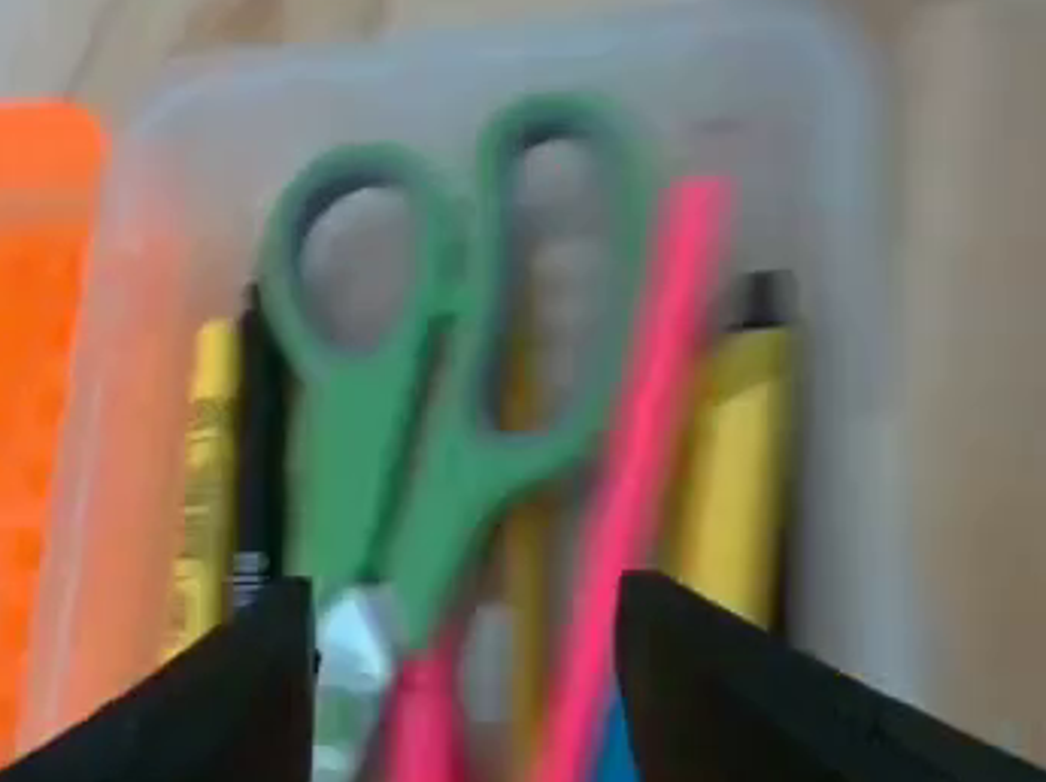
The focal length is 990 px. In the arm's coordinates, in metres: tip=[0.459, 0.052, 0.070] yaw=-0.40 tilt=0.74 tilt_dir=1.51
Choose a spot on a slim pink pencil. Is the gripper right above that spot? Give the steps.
Slim pink pencil: at (692, 231)
Going straight down, the gripper lands at: (550, 677)
Error right in the picture: about 0.029 m
Error up in the picture: about 0.067 m
Picture right, in the arm's axes = (cos(yaw), sin(yaw)) = (cos(-0.40), sin(-0.40)) = (0.921, -0.389)
Picture up, in the arm's axes = (-sin(yaw), cos(yaw)) = (0.389, 0.921)
Move = error right * picture right + error up * picture up = 0.029 * (0.921, -0.389) + 0.067 * (0.389, 0.921) = (0.053, 0.050) m
Goal = tip + move = (0.459, 0.052) + (0.053, 0.050) = (0.512, 0.102) m
Length of the move = sqrt(0.053^2 + 0.050^2) = 0.073 m
Lined up (within 0.02 m)? 0.073 >= 0.02, so no
